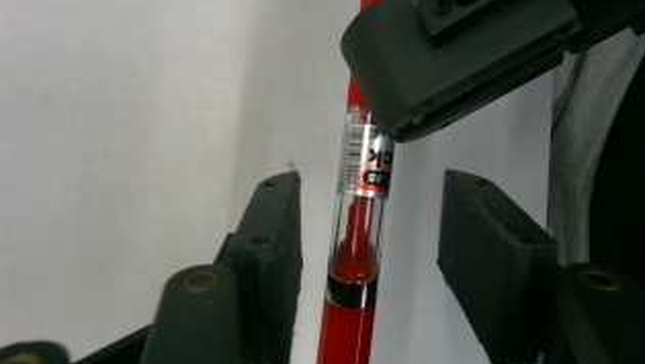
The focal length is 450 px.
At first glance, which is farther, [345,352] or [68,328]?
[68,328]

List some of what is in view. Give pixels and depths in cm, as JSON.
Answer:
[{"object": "red pen", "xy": [357, 268], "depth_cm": 9.5}]

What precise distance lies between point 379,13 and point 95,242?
0.434ft

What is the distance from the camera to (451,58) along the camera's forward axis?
0.260 feet

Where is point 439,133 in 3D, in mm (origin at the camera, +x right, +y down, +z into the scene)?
(44, -18, 165)

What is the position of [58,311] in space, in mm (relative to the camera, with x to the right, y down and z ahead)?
(-93, 46, 160)

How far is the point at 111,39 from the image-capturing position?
0.168 metres

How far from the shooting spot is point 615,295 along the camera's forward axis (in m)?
0.062

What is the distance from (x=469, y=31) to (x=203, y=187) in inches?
4.47

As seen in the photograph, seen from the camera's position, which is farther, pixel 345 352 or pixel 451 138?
pixel 451 138

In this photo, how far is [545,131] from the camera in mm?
165

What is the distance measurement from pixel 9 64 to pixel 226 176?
0.300 ft

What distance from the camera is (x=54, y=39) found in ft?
0.550

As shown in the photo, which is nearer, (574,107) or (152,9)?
(152,9)

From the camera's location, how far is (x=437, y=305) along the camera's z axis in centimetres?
16.0

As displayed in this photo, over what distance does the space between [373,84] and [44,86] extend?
0.457 feet

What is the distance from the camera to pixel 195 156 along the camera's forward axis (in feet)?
0.539

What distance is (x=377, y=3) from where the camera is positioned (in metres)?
0.084
